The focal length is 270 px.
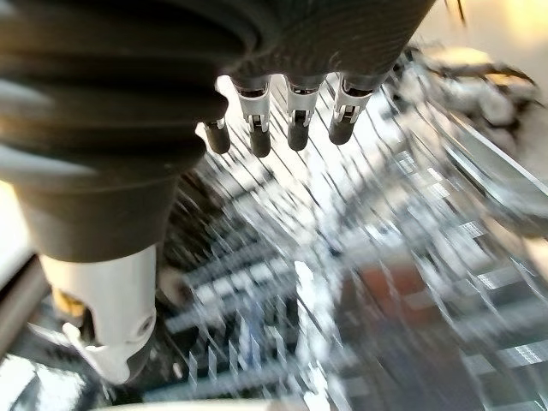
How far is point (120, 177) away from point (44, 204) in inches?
0.90

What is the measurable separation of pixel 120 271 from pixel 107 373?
0.077 meters

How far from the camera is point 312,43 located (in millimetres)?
72

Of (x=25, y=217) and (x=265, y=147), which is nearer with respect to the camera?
(x=25, y=217)

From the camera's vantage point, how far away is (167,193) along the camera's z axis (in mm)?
81

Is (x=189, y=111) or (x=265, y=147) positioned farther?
(x=265, y=147)

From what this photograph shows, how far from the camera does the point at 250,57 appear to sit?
0.072 meters

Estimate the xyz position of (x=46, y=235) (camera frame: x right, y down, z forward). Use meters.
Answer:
(-0.061, 0.005, 0.077)

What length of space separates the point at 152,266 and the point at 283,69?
94mm

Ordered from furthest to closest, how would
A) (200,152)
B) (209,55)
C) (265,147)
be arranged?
1. (265,147)
2. (200,152)
3. (209,55)

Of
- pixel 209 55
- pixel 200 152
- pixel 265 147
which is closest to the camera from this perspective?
pixel 209 55

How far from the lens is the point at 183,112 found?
0.211 ft

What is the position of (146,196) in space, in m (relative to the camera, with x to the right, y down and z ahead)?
(-0.032, -0.006, 0.076)

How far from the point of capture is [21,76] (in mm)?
48

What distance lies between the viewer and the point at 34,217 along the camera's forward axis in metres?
0.072

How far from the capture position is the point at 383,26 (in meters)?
0.070

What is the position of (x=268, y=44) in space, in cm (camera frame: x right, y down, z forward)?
(0.2, -4.3, 6.7)

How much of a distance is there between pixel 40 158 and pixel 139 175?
0.019 m

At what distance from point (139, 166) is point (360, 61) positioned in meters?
0.070

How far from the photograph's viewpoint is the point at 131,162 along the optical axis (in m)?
0.063

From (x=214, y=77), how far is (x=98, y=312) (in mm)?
108

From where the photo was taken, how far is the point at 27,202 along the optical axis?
0.069 m

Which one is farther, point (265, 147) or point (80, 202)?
point (265, 147)
